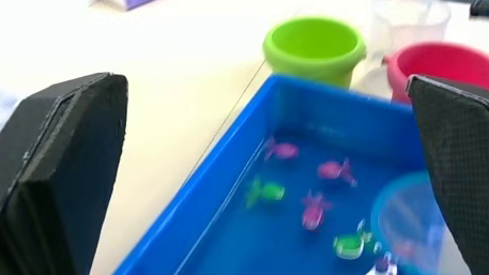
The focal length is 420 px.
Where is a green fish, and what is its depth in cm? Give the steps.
Location: (271, 191)
Edge pixels: (248, 192), (284, 192)
Size in pixels = 284 - 248 = 36 px
Real size ≈ 3.4 cm
Distance = focal length · real size / size in pixels = 420 · 3.4 / 36 = 39.7 cm
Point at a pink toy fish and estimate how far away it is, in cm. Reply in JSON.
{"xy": [316, 205], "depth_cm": 38.8}
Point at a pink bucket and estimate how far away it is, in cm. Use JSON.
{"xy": [449, 61], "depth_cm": 46.5}
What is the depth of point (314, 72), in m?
0.458
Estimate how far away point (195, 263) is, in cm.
35.0
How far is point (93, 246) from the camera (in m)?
0.076
